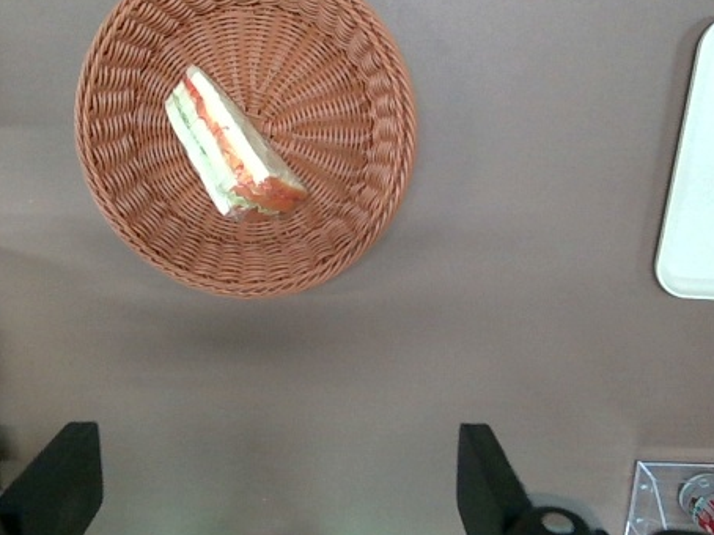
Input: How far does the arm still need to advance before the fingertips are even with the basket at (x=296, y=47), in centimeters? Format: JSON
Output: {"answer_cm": 40.9}
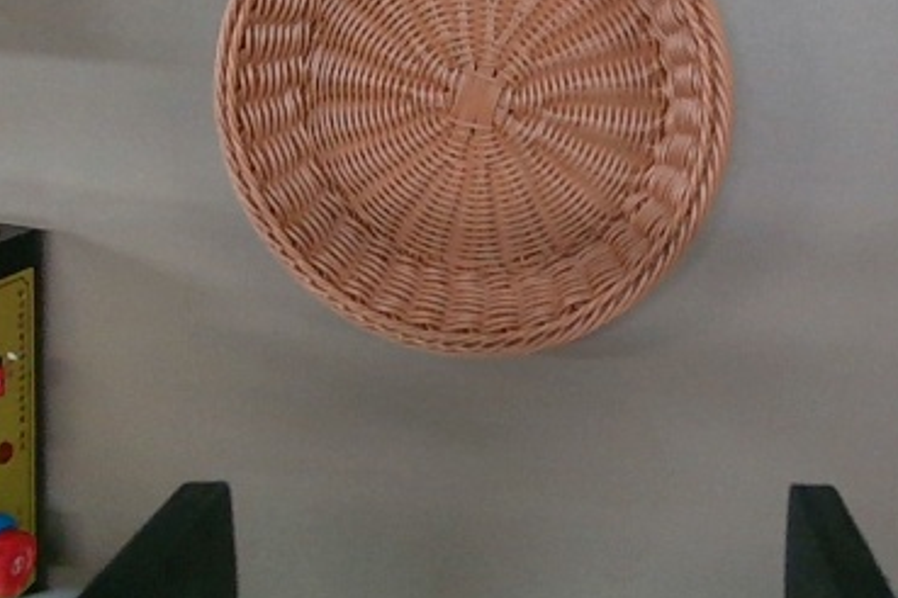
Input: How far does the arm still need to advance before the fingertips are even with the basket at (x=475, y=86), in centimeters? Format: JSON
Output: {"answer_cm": 41.9}
